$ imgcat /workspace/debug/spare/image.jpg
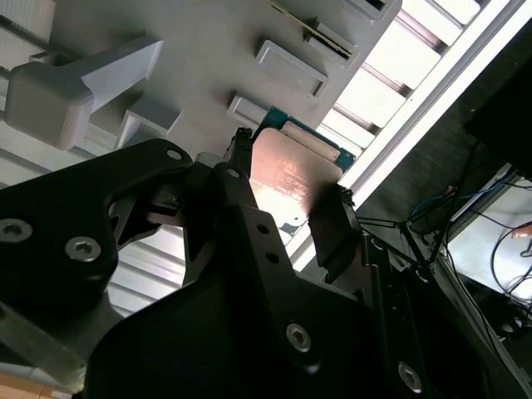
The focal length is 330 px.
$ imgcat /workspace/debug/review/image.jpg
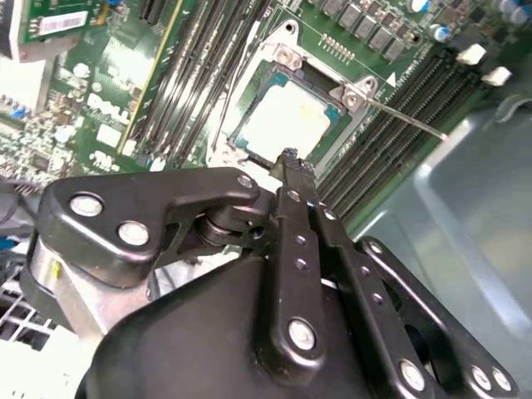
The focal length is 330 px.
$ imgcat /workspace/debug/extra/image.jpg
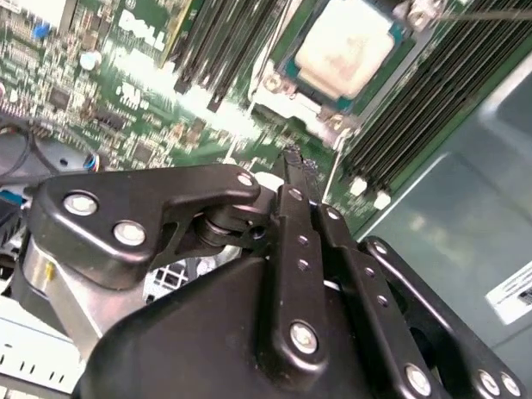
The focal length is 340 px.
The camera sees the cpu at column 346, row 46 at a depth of 18 cm.
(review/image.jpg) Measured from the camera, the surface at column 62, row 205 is 7 cm away.
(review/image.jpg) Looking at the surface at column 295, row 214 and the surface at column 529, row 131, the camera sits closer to the surface at column 295, row 214.
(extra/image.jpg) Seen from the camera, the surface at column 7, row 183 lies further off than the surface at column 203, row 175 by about 11 cm.
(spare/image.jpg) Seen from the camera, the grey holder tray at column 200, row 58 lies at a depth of 26 cm.
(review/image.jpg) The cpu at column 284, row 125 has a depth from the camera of 20 cm.
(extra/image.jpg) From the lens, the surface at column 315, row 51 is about 18 cm away.
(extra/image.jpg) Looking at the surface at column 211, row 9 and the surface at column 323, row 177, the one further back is the surface at column 323, row 177.
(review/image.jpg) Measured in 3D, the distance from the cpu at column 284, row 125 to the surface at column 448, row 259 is 12 cm.
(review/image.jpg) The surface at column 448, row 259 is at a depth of 17 cm.
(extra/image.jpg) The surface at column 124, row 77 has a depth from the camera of 20 cm.
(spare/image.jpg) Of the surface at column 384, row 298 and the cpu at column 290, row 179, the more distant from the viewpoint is the cpu at column 290, row 179.
